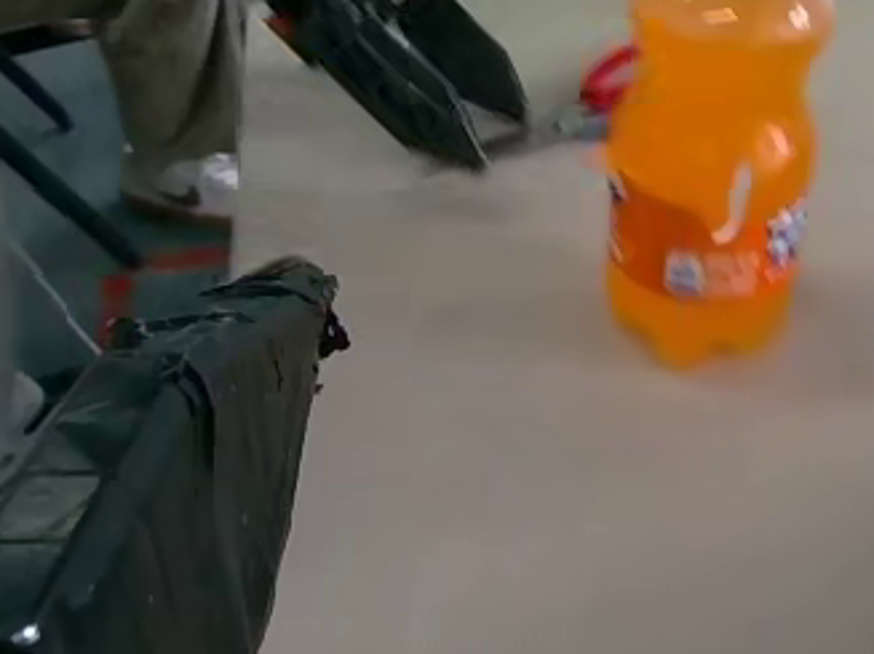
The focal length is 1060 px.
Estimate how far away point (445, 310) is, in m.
0.346
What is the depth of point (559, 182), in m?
0.405
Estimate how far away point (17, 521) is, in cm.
6.1
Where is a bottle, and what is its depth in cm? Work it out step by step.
Pixel: (720, 113)
Opposite edges: (628, 91), (809, 113)
Size in pixels = √((809 - 628)² + (113 - 91)²) = 182 px
Real size ≈ 5.2 cm
Depth = focal length × real size / size in pixels = 1060 × 5.2 / 182 = 30.3 cm
